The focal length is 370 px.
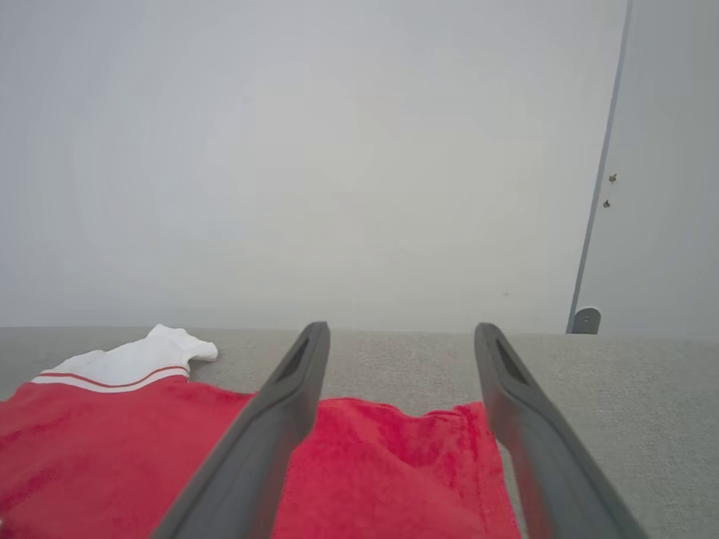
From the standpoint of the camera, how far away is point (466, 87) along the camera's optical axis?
1.484ft

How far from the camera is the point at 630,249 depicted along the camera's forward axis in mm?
553

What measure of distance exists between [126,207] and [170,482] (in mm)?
494

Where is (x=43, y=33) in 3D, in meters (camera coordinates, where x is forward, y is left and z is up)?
(0.510, 0.420, 0.314)

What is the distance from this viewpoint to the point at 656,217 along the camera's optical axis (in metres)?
0.528

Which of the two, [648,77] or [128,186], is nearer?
[648,77]

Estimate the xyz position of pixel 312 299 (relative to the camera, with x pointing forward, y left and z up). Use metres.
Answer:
(0.623, 0.075, -0.049)

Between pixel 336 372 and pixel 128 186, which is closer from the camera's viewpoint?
pixel 336 372

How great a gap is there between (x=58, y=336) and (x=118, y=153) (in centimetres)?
26.8

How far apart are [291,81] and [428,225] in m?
0.266

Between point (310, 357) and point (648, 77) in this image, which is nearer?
point (310, 357)

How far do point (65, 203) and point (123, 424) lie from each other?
493 millimetres

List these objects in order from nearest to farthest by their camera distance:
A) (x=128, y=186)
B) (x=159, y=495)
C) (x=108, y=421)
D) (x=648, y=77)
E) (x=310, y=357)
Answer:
(x=310, y=357)
(x=159, y=495)
(x=108, y=421)
(x=648, y=77)
(x=128, y=186)

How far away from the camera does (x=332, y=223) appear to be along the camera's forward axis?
1.845 ft

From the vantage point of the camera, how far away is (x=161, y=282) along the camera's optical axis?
26.03 inches

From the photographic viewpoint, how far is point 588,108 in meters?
0.433

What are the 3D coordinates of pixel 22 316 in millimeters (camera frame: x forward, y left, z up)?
(755, 644, -90)

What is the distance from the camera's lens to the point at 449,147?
19.16 inches

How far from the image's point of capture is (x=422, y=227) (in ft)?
1.770

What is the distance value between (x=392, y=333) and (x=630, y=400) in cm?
22.9

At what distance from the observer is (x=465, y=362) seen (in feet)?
1.136

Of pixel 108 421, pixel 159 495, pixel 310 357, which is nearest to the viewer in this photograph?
pixel 310 357

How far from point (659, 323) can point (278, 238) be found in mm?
665
